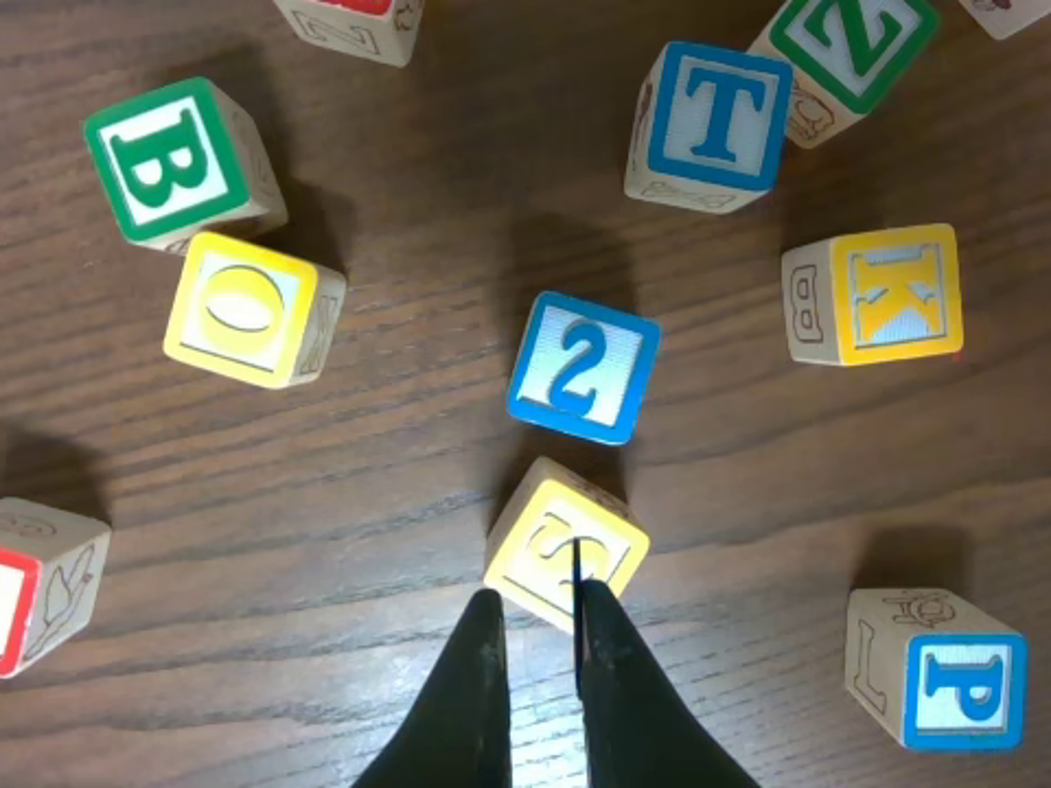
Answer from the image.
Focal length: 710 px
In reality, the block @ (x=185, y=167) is 3.7 cm wide.
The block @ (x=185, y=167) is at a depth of 15.7 cm.
